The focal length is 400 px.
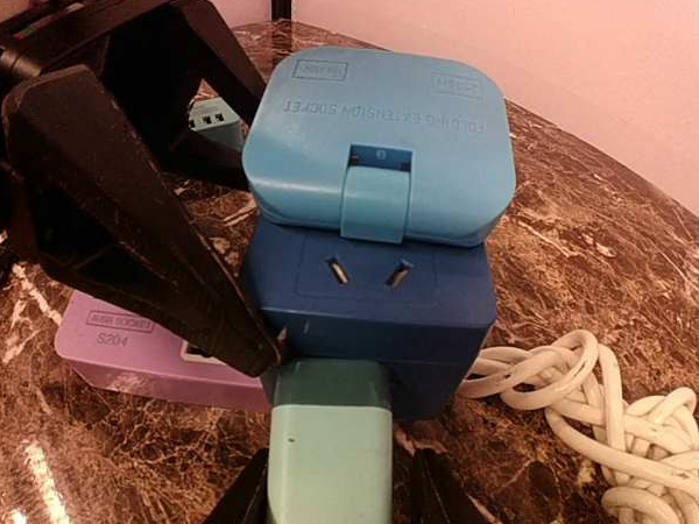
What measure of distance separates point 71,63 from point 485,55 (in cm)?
49.1

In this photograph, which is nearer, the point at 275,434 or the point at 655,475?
the point at 275,434

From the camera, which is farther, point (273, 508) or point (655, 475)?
point (655, 475)

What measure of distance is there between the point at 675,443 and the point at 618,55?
0.390m

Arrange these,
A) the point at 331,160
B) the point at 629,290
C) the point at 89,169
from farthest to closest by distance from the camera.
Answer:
the point at 629,290
the point at 331,160
the point at 89,169

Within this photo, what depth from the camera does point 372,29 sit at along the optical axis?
55.3cm

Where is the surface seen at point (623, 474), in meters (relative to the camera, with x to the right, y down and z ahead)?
(0.103, 0.080, 0.111)

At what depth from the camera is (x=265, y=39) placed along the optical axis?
530 millimetres

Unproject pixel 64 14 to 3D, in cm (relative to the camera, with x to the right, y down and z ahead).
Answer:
(-7.2, -6.3, 6.9)

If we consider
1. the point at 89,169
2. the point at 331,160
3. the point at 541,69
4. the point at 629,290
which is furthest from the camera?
the point at 541,69

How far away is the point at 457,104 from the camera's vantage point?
94 millimetres

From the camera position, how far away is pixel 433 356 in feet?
0.287

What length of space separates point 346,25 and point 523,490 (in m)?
0.669

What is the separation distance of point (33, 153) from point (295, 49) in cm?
50.9

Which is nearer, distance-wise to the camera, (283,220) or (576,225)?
(283,220)

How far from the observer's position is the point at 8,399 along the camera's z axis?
0.454 ft

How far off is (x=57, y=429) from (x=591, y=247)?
1.082ft

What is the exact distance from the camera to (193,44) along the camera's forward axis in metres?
0.099

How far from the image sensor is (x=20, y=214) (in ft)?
0.249

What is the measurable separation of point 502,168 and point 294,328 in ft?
0.192

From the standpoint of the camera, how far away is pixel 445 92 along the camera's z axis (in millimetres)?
96

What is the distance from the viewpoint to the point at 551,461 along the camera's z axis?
0.144 metres

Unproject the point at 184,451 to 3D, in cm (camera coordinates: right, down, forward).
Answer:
(-6.6, 7.6, 14.0)
